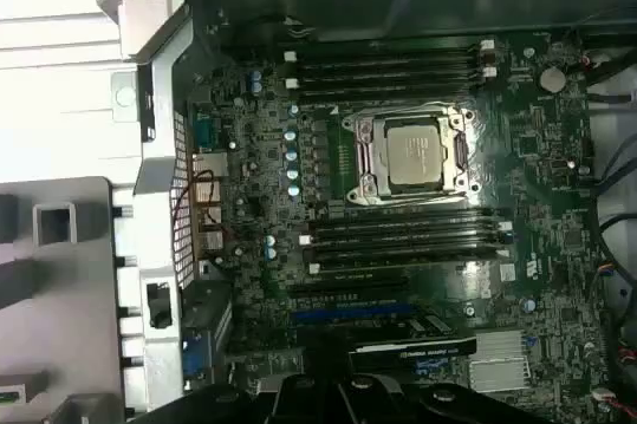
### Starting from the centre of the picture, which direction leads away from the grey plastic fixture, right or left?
right

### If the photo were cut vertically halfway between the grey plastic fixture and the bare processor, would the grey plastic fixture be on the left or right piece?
left

